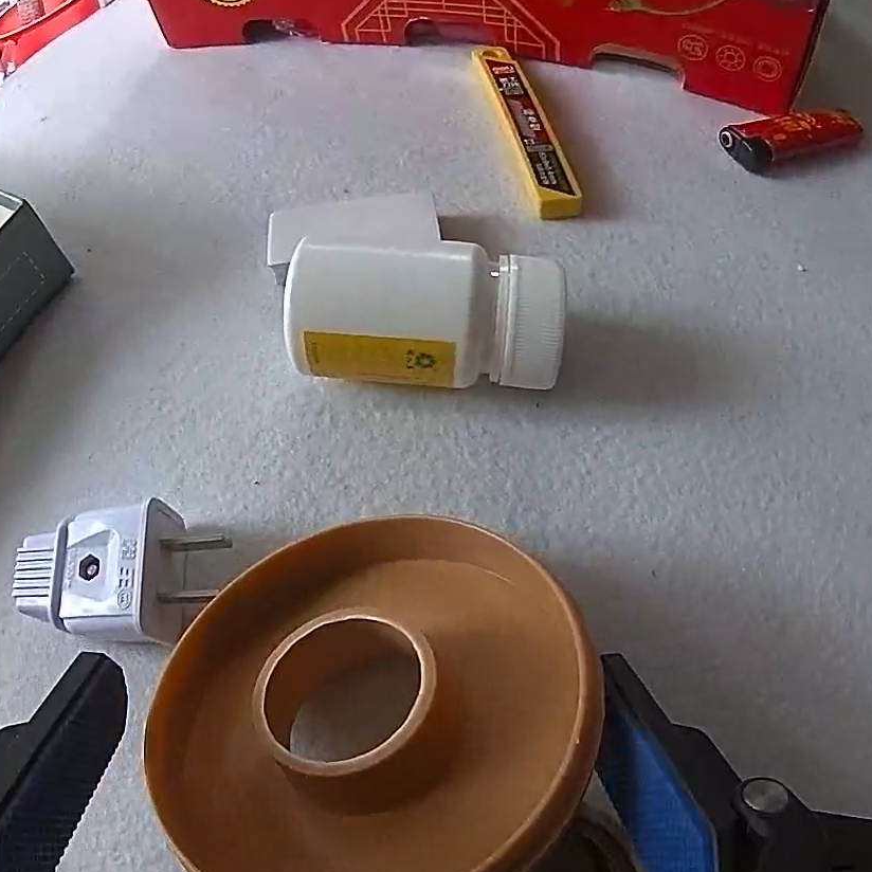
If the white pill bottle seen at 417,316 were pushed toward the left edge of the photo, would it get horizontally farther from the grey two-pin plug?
No.
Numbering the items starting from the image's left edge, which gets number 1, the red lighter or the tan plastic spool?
The tan plastic spool.
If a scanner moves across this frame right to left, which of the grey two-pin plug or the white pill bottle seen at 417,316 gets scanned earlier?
The white pill bottle.
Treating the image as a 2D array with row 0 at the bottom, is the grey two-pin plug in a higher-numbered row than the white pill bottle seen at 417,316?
No.
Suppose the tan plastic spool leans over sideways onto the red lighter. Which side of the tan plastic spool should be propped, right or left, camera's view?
Right.
